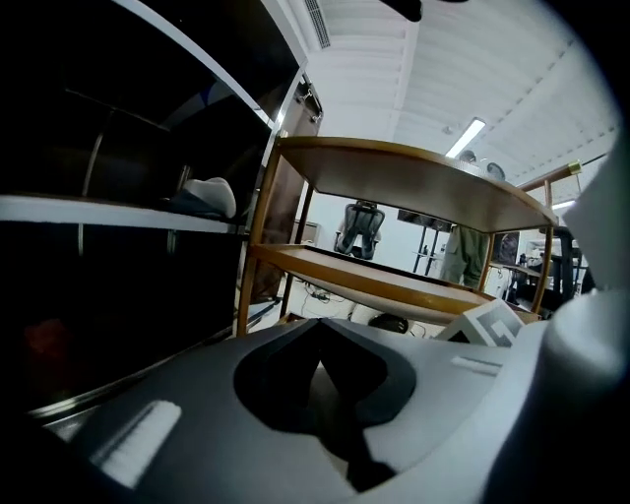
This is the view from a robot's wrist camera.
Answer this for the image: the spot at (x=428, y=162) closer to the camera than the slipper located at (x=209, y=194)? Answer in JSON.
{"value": true}

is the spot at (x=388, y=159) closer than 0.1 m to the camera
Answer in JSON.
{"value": false}

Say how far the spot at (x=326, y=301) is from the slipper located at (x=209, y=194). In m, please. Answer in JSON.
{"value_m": 1.043}

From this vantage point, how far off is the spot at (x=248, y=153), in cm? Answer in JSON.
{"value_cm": 33.6}

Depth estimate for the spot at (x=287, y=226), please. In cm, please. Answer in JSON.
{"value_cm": 58.3}

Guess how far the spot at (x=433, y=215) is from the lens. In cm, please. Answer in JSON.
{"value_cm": 39.3}

